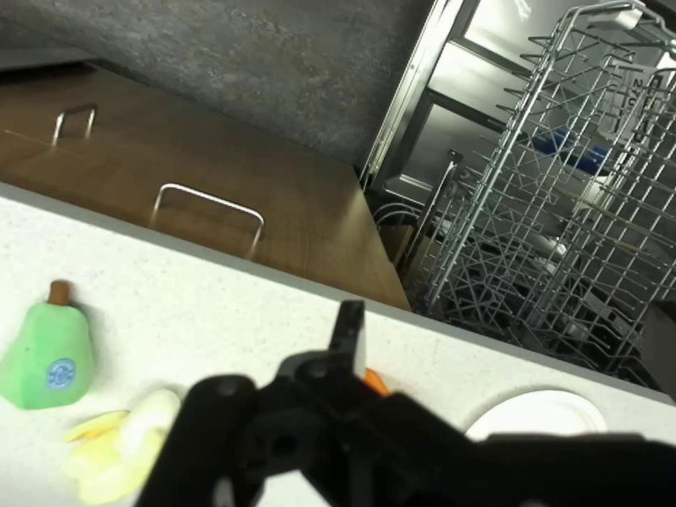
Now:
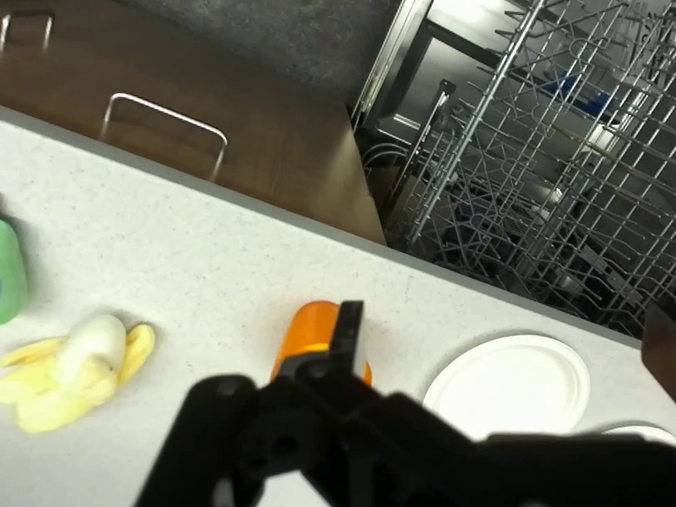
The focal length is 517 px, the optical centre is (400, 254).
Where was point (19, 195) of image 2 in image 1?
[89, 284]
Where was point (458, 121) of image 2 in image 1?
[466, 187]
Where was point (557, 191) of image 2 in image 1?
[561, 246]
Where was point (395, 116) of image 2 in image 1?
[401, 177]
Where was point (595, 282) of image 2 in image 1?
[601, 329]
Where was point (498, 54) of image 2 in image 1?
[496, 120]
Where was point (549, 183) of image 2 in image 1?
[553, 238]
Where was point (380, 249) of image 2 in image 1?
[408, 316]
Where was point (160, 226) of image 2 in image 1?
[213, 305]
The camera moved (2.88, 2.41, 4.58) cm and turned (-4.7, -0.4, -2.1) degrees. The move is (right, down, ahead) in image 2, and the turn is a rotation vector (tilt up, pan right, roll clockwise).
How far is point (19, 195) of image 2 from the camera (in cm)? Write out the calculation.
In image 1: (89, 284)
Lens distortion: small
With the camera's turn undone = (89, 284) rotated by (4.7, 0.4, 2.1) degrees = (94, 230)
Disparity in x = 94 - 19 = 75 px
Pixels from centre = 94 - 400 = -306 px
Depth = (focal length × move right - pixels from centre × move ahead) / disparity = (517 × 2.88 - (-306) × 4.58) / 75 = (1488.96 - (-1401.48)) / 75 = 2890.44 / 75 = 38.5 cm
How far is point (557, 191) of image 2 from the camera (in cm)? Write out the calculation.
In image 1: (561, 246)
Lens distortion: small
With the camera's turn undone = (561, 246) rotated by (4.7, 0.4, 2.1) degrees = (567, 209)
Disparity in y = 209 - 191 = 18 px
Pixels from centre = 209 - 254 = -45 px
Depth = (focal length × move down - pixels from centre × move ahead) / disparity = (517 × 2.41 - (-45) × 4.58) / 18 = (1245.97 - (-206.1)) / 18 = 1452.07 / 18 = 80.7 cm
